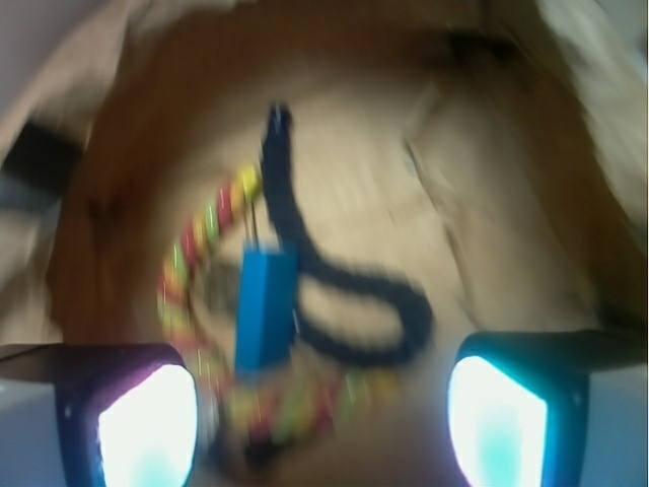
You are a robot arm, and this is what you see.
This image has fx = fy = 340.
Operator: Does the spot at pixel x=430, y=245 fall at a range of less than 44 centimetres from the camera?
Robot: yes
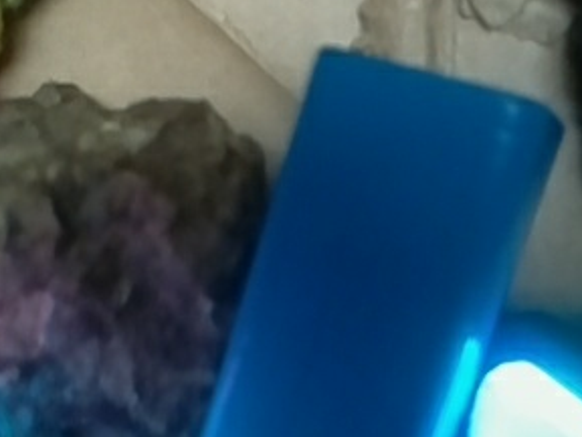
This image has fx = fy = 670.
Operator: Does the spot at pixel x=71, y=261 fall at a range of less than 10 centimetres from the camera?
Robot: yes
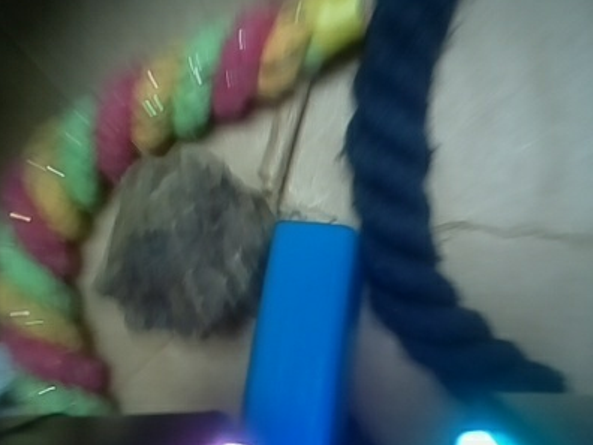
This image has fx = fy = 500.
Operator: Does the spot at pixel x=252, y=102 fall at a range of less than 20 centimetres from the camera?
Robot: yes
